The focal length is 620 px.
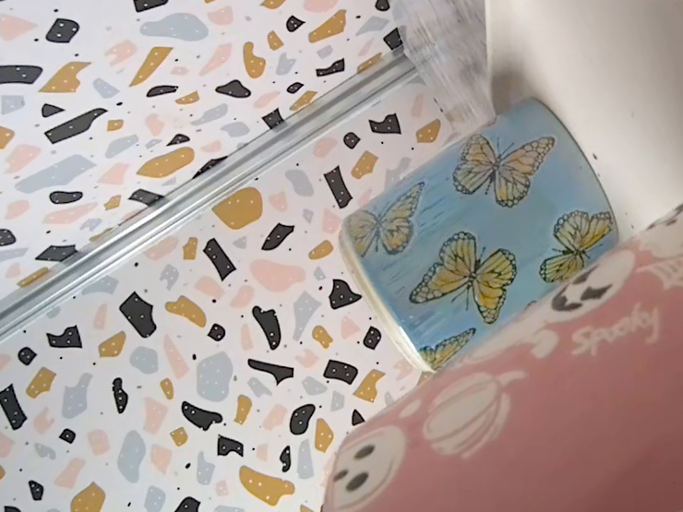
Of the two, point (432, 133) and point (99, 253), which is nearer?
point (432, 133)

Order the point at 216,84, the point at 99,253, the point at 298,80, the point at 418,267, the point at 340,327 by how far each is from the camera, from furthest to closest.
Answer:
1. the point at 99,253
2. the point at 340,327
3. the point at 298,80
4. the point at 216,84
5. the point at 418,267

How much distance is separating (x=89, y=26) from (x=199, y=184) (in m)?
0.332

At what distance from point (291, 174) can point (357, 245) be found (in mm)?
651

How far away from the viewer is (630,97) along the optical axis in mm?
176

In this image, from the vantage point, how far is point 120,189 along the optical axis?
87.0cm

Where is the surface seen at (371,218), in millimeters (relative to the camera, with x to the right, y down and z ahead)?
(16, -16, 295)

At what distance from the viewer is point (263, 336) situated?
3.035ft

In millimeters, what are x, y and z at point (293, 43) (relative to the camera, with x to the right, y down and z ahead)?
(-46, -228, 757)

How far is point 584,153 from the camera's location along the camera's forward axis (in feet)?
0.859

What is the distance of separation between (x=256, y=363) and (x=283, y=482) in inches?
6.06

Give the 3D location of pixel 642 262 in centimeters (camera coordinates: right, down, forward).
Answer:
(6.0, 0.1, 11.4)

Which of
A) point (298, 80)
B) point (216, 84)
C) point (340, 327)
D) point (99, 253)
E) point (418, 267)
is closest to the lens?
point (418, 267)

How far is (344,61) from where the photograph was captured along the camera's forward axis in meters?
0.840

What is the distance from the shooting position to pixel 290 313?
91.8 cm

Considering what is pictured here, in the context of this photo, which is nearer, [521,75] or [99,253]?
[521,75]

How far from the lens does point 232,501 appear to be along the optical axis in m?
0.922

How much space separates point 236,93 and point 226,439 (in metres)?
0.431

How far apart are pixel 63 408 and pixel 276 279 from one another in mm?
319

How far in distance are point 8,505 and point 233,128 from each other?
1.822 ft

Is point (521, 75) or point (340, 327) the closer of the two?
point (521, 75)

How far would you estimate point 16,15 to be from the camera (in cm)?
57.6

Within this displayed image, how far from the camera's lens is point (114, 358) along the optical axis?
972mm
